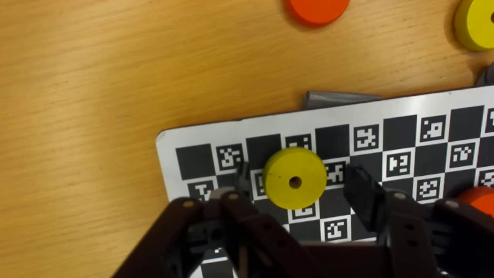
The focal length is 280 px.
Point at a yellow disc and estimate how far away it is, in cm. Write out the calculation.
Location: (284, 164)
Edges: (262, 178), (327, 178)
Span in pixels = 327 − 262 = 65 px
True span ≈ 3.7 cm
Distance from the camera = focal length × true span / span in pixels = 280 × 3.7 / 65 = 15.9 cm
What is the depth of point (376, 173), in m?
0.173
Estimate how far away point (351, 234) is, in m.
0.185
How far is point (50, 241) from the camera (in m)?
0.187
